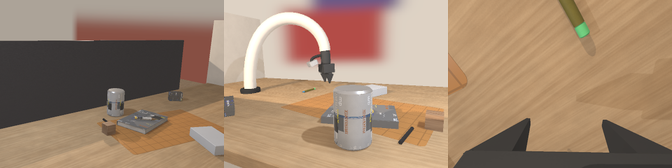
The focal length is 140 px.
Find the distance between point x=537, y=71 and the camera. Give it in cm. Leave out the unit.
12.7
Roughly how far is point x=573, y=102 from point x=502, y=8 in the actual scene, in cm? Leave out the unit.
10.2
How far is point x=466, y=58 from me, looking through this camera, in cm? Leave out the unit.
12.1
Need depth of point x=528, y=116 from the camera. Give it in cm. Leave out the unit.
14.7
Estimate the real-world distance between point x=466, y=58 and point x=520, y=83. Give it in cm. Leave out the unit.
5.2
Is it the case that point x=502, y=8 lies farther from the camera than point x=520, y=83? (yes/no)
no
